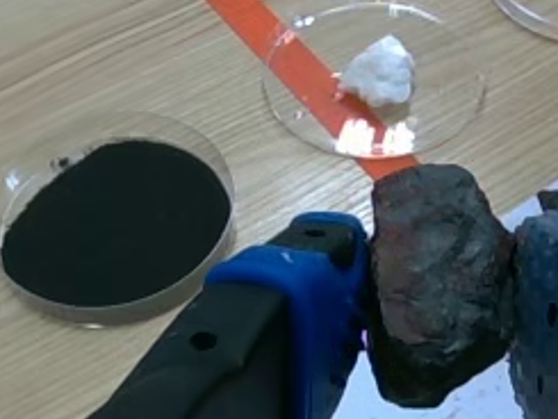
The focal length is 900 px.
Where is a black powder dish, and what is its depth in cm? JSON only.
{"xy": [110, 231], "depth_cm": 31.8}
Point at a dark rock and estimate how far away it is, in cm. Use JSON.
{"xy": [438, 247], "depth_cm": 14.0}
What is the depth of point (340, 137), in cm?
35.0
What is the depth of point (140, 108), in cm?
35.8
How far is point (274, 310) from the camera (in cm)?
11.3
